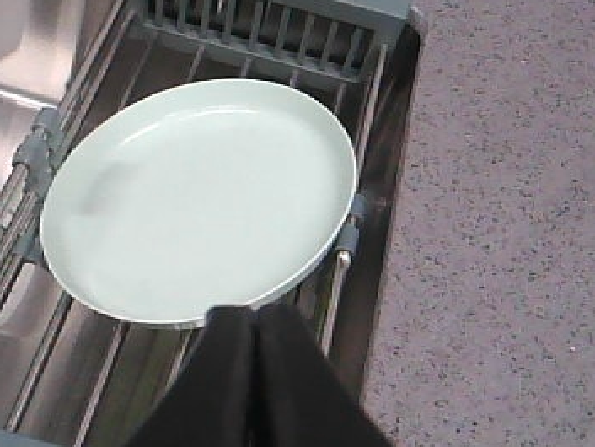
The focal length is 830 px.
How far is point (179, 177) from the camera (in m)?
0.501
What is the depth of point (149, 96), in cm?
52.7
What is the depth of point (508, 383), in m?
0.392
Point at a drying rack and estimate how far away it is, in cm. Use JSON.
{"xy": [213, 2], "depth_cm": 57.2}
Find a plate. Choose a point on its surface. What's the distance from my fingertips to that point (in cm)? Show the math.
Where the fingertips would meet: at (259, 365), depth ≈ 12.0 cm
Plate: at (204, 199), depth ≈ 48.6 cm
Ahead = object depth − fingertip depth = 48.6 − 12.0 = 36.6 cm
Right of the fingertips ≈ -3.2 cm
Down from the fingertips ≈ -0.5 cm
Straight-line distance = √(ahead² + right² + down²) = √(36.6² + (-3.2)² + (-0.5)²) = 36.7 cm
